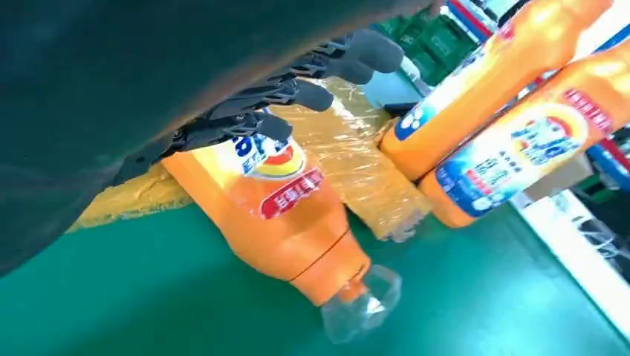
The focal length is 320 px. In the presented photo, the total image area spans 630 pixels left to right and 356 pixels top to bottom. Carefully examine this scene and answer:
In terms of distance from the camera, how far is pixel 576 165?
1.727ft

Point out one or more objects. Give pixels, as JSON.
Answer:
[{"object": "bottle", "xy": [290, 223]}]
